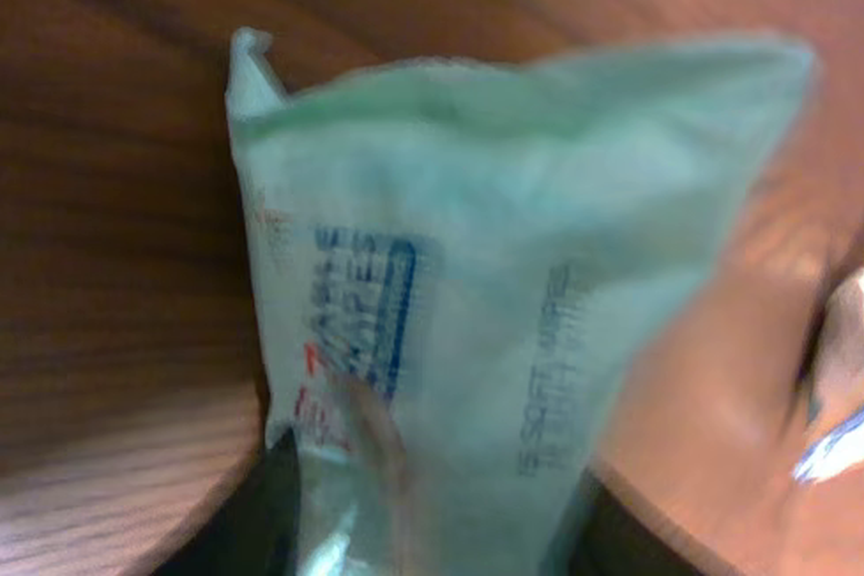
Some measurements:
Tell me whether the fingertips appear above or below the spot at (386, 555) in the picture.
The fingertips appear above the spot at (386, 555) in the picture.

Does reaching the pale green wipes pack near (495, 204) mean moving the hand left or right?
Going by the photo, right.

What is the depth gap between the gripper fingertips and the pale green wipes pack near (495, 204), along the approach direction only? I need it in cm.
3 centimeters from the fingertips.

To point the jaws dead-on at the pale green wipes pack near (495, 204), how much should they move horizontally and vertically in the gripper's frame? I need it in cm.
It's 2 centimeters to the right and 3 centimeters up in the gripper's frame.

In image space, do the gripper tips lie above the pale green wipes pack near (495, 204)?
No.

